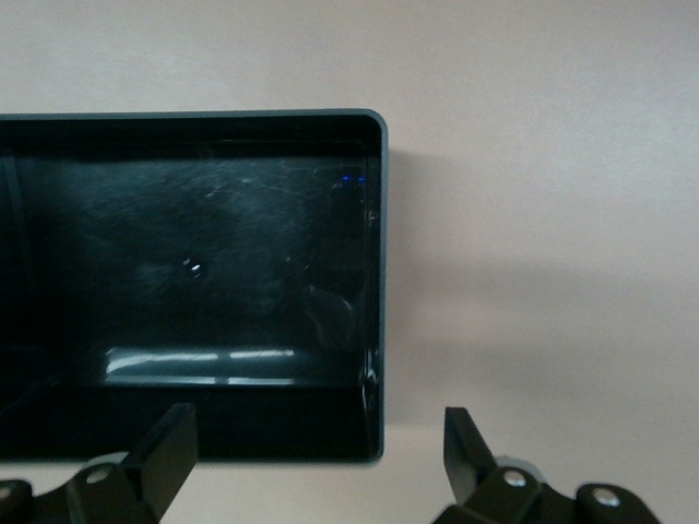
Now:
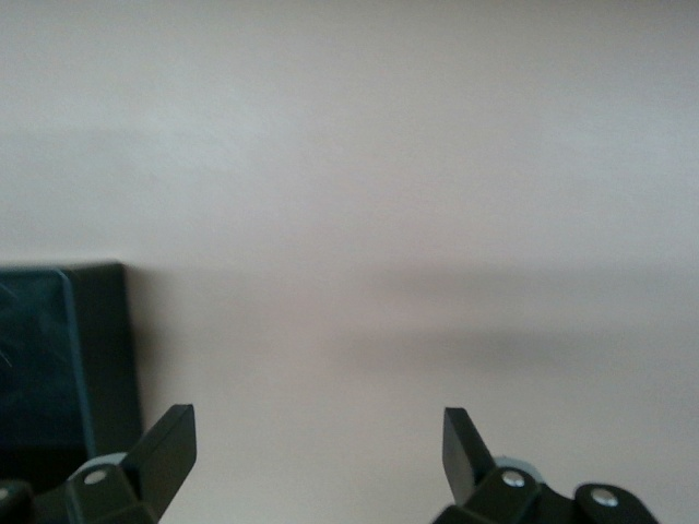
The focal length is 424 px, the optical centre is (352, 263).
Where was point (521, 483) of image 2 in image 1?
on the gripper
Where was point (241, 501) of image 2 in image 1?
out of view
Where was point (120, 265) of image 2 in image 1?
out of view
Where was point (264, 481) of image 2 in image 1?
out of view
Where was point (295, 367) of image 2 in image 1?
out of view
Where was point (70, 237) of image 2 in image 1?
out of view
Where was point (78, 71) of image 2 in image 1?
out of view
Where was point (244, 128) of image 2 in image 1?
out of view
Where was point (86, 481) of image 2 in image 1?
on the gripper
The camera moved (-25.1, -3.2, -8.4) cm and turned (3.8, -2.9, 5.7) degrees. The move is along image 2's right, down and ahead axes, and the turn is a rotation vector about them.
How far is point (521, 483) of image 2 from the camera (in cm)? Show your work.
Same point in image 1: it moves with the camera, so can't triangulate
Estimated depth: about 10.2 cm
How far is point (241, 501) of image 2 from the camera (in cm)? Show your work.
Same point in image 1: out of view, so can't triangulate
Estimated depth: about 50.4 cm
